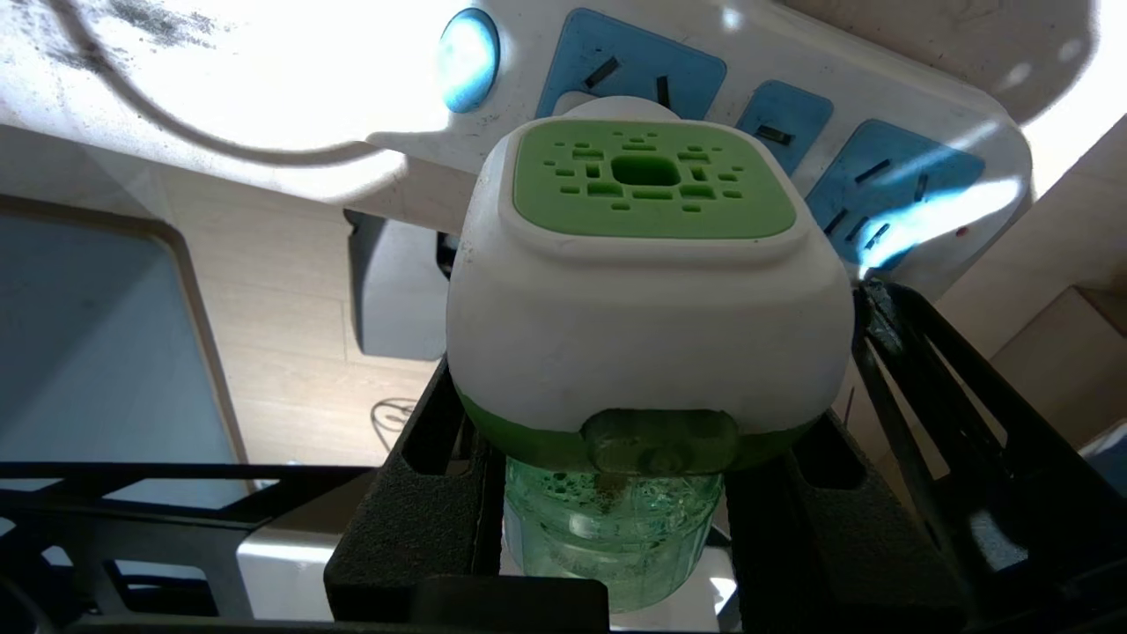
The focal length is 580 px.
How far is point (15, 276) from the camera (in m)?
0.942
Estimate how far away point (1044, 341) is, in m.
1.015
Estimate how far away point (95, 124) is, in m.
0.165
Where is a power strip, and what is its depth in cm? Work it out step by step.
Location: (898, 146)
Opposite edges: (501, 54), (1023, 198)
Size in pixels = √((1023 − 501)² + (198 − 54)²) = 541 px
Real size ≈ 15.5 cm
Depth = focal length × real size ÷ size in pixels = 580 × 15.5 ÷ 541 = 16.6 cm
